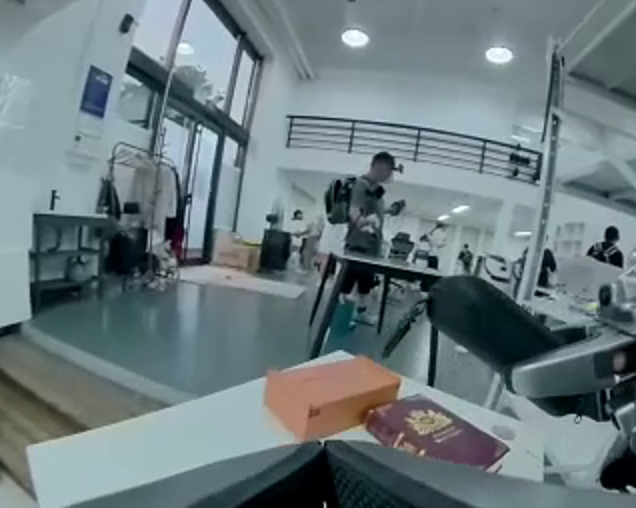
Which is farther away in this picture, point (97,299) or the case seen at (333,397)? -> point (97,299)
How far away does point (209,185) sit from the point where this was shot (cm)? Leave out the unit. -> 505
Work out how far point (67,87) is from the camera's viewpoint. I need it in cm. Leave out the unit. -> 204
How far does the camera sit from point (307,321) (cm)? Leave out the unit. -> 291
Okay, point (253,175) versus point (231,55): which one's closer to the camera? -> point (231,55)
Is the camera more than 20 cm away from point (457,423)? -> Yes.
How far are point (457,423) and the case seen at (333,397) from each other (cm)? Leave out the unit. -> 25
